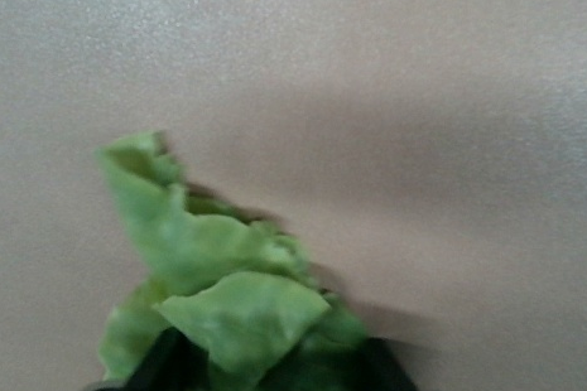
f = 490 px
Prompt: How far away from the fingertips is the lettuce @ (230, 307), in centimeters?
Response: 4.8

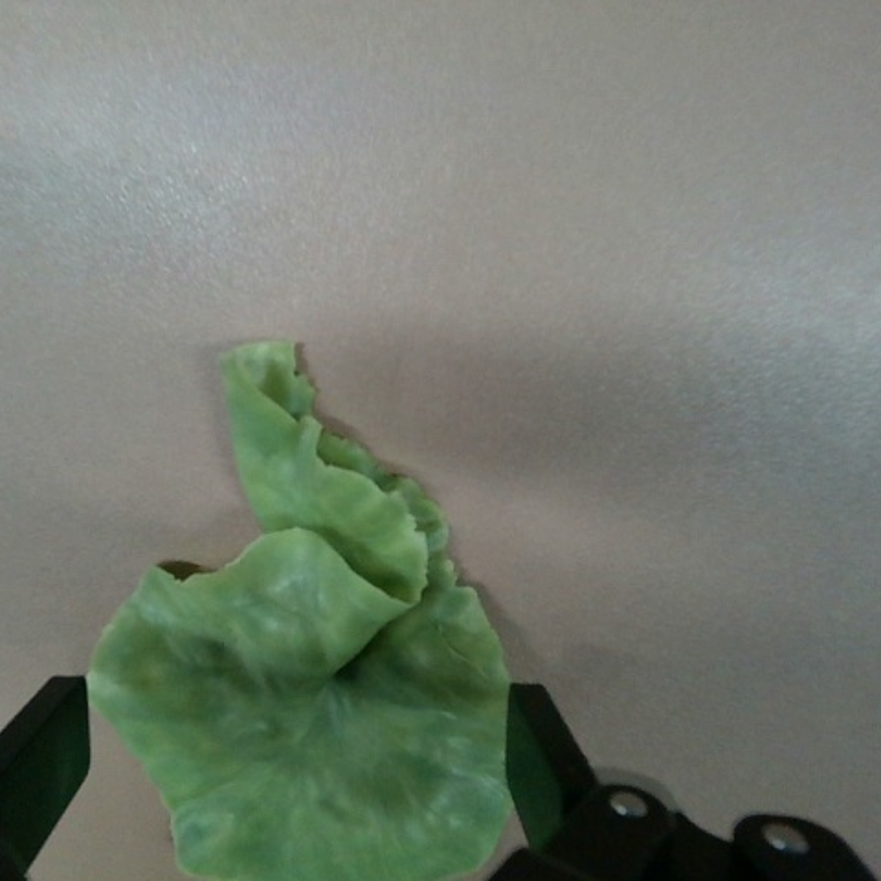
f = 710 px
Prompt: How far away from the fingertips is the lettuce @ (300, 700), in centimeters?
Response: 1.1

